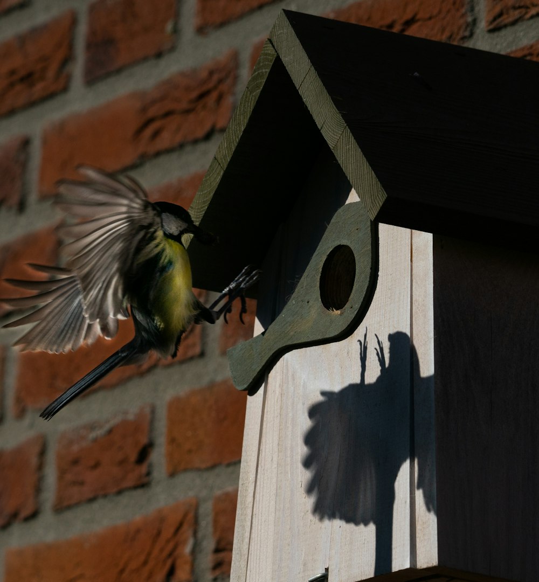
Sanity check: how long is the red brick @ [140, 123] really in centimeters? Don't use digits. twenty centimetres
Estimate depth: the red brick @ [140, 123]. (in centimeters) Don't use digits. one hundred seventy-four centimetres
